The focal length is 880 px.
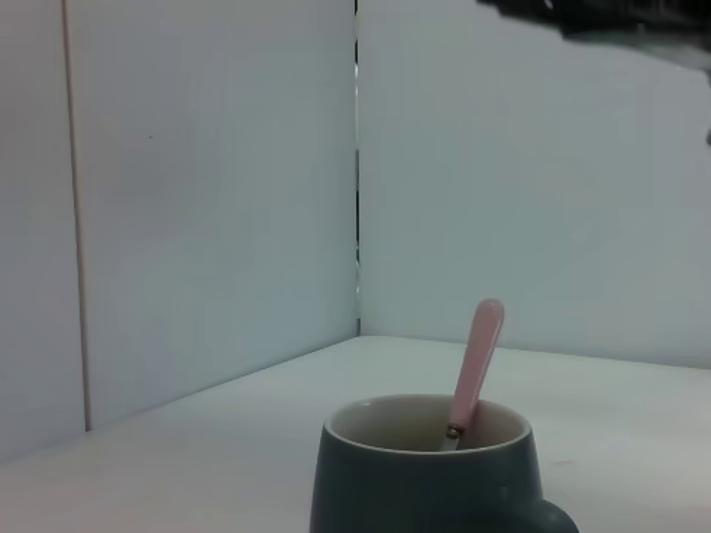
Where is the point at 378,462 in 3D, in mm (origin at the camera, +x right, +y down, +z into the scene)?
(8, 68, 302)

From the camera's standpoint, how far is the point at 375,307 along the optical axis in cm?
98.2

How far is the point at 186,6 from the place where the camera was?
710mm

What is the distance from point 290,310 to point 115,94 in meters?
0.297

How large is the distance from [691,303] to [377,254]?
1.074 ft

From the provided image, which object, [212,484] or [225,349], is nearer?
[212,484]

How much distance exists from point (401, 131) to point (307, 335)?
241mm

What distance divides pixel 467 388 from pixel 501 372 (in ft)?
1.486

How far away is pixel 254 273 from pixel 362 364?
13.8 centimetres

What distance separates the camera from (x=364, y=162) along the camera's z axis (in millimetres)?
969

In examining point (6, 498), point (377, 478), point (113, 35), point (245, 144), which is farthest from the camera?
point (245, 144)

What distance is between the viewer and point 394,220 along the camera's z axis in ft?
3.146

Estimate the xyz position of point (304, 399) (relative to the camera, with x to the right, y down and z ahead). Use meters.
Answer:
(-0.041, 0.109, 0.718)

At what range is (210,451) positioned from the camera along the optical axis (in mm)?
589

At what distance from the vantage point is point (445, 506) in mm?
300

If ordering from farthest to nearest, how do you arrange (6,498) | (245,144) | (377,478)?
(245,144), (6,498), (377,478)

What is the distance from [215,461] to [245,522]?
0.104 metres

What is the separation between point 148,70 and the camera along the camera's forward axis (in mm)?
674

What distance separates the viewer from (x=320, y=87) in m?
0.897

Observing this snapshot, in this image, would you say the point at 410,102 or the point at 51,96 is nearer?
the point at 51,96

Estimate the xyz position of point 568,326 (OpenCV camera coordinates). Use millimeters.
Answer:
(210, 59, 874)

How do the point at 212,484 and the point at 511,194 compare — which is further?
the point at 511,194

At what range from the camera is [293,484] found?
20.65 inches
